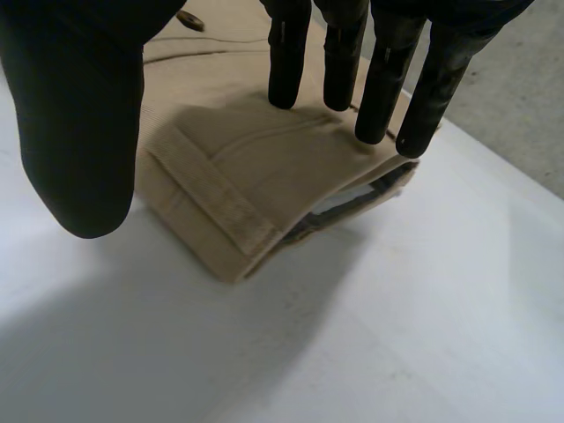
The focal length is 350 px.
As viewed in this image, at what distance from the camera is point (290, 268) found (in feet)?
0.50

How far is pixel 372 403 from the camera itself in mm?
121

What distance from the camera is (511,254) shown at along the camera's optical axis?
0.27 meters

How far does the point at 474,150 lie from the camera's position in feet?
1.64

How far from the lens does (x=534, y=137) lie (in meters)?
0.53

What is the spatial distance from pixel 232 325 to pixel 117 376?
0.04 metres

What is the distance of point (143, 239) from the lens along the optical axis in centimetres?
12.9

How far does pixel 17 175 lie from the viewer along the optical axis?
0.406 feet

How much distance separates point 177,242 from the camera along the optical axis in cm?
12.6

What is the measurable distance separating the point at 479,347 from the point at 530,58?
0.52 meters

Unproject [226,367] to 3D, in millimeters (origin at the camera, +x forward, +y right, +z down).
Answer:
(108, -17, 49)

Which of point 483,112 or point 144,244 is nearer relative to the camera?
point 144,244

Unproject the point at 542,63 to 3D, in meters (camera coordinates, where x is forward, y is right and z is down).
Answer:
(0.500, 0.383, -0.212)

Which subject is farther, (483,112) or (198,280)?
(483,112)

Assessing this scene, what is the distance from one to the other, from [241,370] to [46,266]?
0.224ft

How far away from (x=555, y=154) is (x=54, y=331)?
65.9 cm

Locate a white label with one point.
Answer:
(339, 201)

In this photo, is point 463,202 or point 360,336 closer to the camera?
point 360,336
